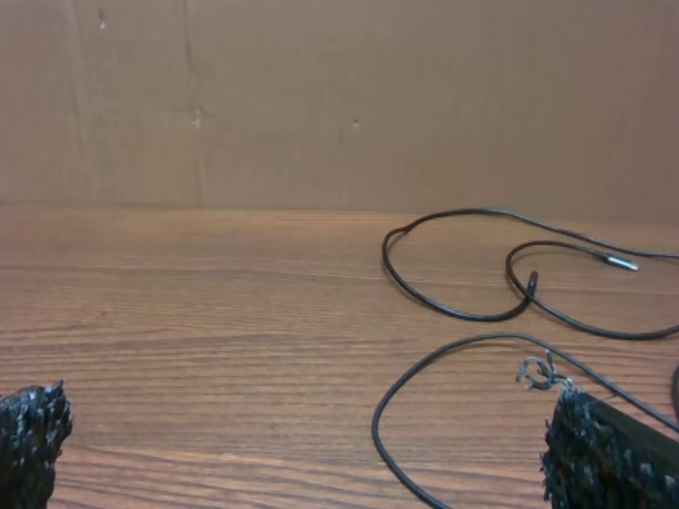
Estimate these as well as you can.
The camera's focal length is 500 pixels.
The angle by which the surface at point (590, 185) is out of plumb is 0°.
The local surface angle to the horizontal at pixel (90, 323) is 0°.
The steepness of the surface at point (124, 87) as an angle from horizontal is 89°.
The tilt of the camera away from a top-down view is 62°.
